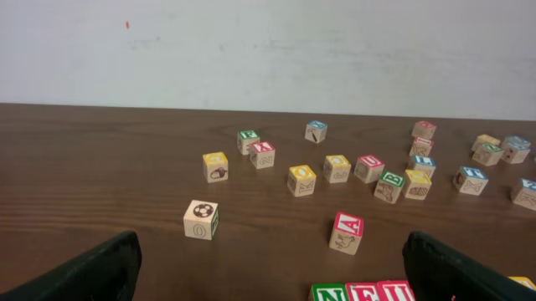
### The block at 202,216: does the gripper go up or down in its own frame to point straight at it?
Down.

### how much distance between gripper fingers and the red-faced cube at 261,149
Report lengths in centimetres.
32.7 cm.

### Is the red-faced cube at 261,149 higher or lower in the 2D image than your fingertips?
Higher.

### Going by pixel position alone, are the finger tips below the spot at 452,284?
No.

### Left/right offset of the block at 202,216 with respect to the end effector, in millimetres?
Left: 72 mm.

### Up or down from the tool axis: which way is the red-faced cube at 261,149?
Down.

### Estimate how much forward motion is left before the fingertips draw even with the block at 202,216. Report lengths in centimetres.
15.8 cm.

